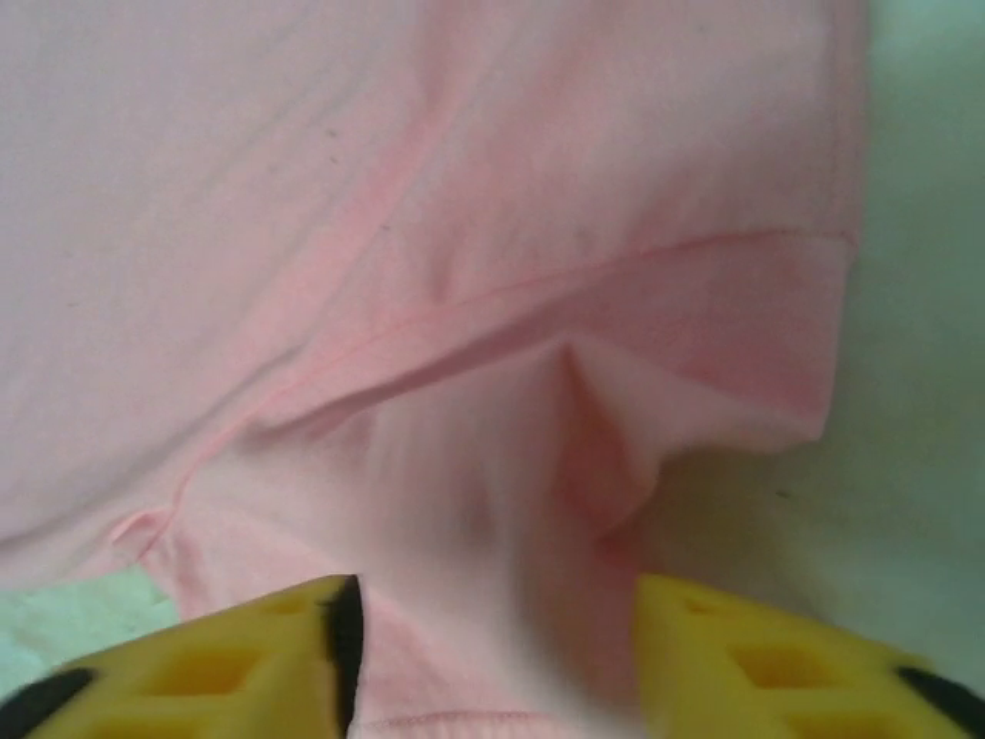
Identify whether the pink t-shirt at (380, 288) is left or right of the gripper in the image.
left

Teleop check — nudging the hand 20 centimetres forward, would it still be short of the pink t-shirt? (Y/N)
N

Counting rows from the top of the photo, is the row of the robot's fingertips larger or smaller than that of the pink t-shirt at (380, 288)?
larger

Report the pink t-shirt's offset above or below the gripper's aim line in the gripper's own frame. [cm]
2.6 centimetres up

